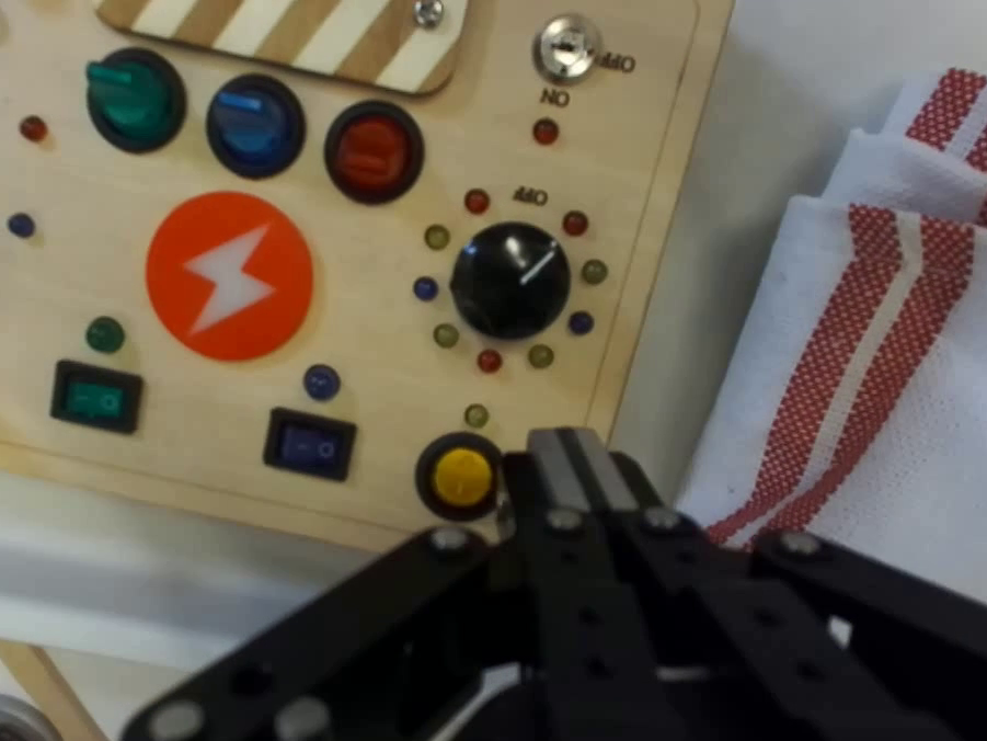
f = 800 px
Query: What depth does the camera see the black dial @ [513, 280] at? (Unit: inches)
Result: 7.0 in
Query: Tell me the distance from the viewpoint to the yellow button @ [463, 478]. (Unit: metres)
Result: 0.195 m
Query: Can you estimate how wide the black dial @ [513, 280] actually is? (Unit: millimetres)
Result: 26 mm
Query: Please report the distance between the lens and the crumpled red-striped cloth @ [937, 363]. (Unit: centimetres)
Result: 17.1 cm
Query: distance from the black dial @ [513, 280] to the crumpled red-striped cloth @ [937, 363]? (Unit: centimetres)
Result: 9.2 cm
